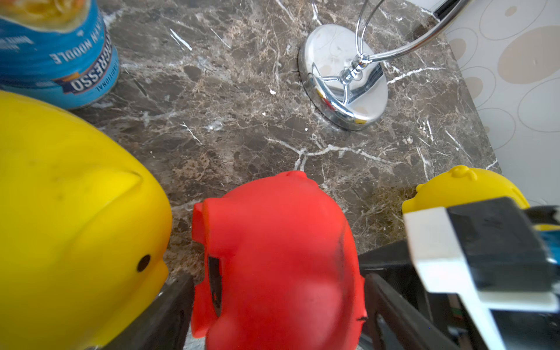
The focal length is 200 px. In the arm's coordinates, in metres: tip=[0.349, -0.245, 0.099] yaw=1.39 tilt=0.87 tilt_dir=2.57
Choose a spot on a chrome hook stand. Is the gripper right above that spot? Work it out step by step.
Chrome hook stand: at (345, 83)
Going straight down, the gripper lands at: (236, 267)
Error right in the image ≈ 0.123 m
Error up in the image ≈ 0.202 m
Image right, in the arm's axes = (cos(yaw), sin(yaw)) = (cos(1.39), sin(1.39)) = (0.180, 0.984)
Image up, in the arm's axes = (-sin(yaw), cos(yaw)) = (-0.984, 0.180)
Move = error right × image right + error up × image up = 0.123 × (0.180, 0.984) + 0.202 × (-0.984, 0.180) = (-0.177, 0.157) m
Target = tip + move = (0.349, -0.245) + (-0.177, 0.157) = (0.172, -0.088) m
Distance to move = √((-0.177)² + 0.157²) = 0.237 m
Lined up (within 0.02 m)? 0.237 ≥ 0.02, so no
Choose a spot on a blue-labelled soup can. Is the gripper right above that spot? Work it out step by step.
Blue-labelled soup can: at (59, 59)
Going straight down, the gripper lands at: (236, 267)
Error right in the image ≈ -0.123 m
Error up in the image ≈ 0.114 m
Image right, in the arm's axes = (cos(yaw), sin(yaw)) = (cos(1.39), sin(1.39)) = (0.180, 0.984)
Image up, in the arm's axes = (-sin(yaw), cos(yaw)) = (-0.984, 0.180)
Move = error right × image right + error up × image up = -0.123 × (0.180, 0.984) + 0.114 × (-0.984, 0.180) = (-0.134, -0.101) m
Target = tip + move = (0.349, -0.245) + (-0.134, -0.101) = (0.215, -0.346) m
Distance to move = √((-0.134)² + (-0.101)²) = 0.168 m
Lined up (within 0.02 m)? 0.168 ≥ 0.02, so no
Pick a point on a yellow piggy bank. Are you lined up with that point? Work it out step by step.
Yellow piggy bank: at (86, 209)
Going straight down, the gripper lands at: (236, 267)
Error right in the image ≈ -0.071 m
Error up in the image ≈ 0.027 m
Image right, in the arm's axes = (cos(yaw), sin(yaw)) = (cos(1.39), sin(1.39)) = (0.180, 0.984)
Image up, in the arm's axes = (-sin(yaw), cos(yaw)) = (-0.984, 0.180)
Move = error right × image right + error up × image up = -0.071 × (0.180, 0.984) + 0.027 × (-0.984, 0.180) = (-0.039, -0.065) m
Target = tip + move = (0.349, -0.245) + (-0.039, -0.065) = (0.310, -0.310) m
Distance to move = √((-0.039)² + (-0.065)²) = 0.076 m
Lined up (within 0.02 m)? 0.076 ≥ 0.02, so no
